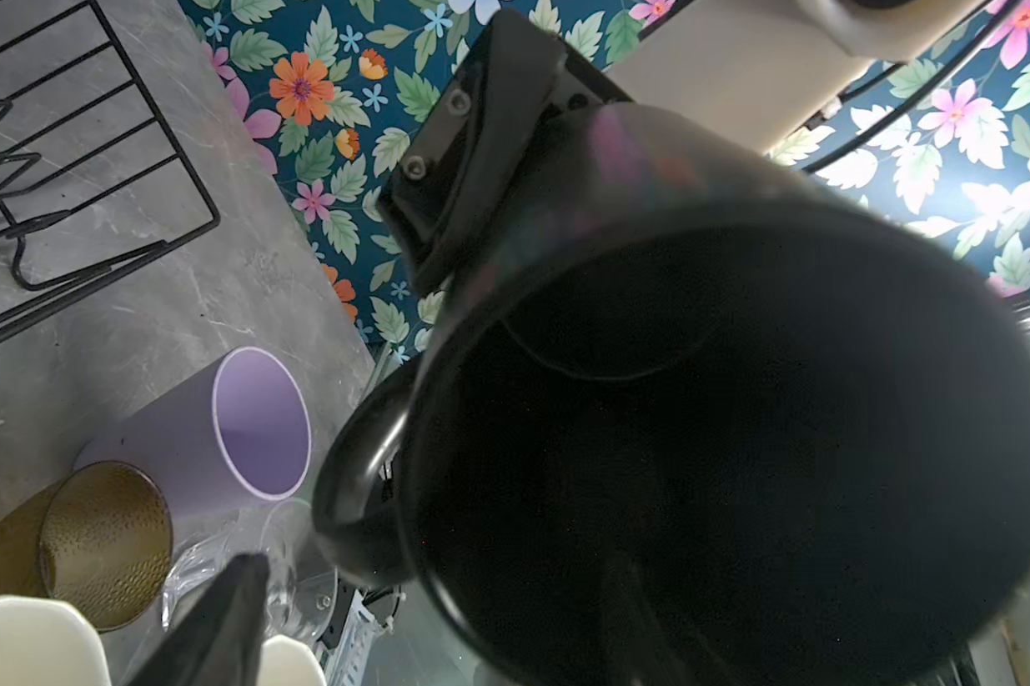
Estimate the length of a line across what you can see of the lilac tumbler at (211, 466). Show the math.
True span ≈ 7.6 cm
Edges: (164, 393), (238, 508)
Span in the image = √((238 - 164)² + (508 - 393)²) = 137 px
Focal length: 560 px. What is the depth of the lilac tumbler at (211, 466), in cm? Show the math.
Depth = focal length × true span / span in the image = 560 × 7.6 / 137 = 31.1 cm
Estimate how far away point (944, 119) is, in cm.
65.5
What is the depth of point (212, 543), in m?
0.426
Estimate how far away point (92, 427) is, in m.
0.375
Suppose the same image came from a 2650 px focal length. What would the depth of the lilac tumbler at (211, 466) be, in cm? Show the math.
Depth = focal length × true span / span in the image = 2650 × 7.6 / 137 = 147.0 cm
